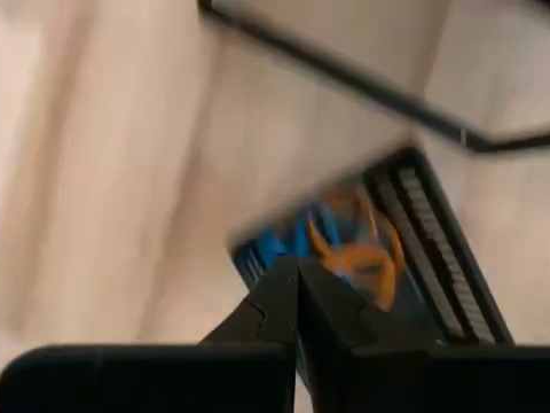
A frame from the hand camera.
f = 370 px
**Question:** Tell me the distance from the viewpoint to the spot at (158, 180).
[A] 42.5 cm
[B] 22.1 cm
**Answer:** [B] 22.1 cm

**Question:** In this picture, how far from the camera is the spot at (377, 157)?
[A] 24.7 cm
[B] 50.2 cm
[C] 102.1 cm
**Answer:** [A] 24.7 cm

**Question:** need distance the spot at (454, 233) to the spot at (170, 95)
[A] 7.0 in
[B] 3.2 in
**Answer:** [A] 7.0 in

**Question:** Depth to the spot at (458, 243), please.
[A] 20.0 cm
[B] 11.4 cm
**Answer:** [A] 20.0 cm

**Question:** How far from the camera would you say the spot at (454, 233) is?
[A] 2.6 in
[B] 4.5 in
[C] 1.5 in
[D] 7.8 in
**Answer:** [D] 7.8 in

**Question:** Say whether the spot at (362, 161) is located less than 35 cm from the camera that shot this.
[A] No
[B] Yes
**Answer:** [B] Yes

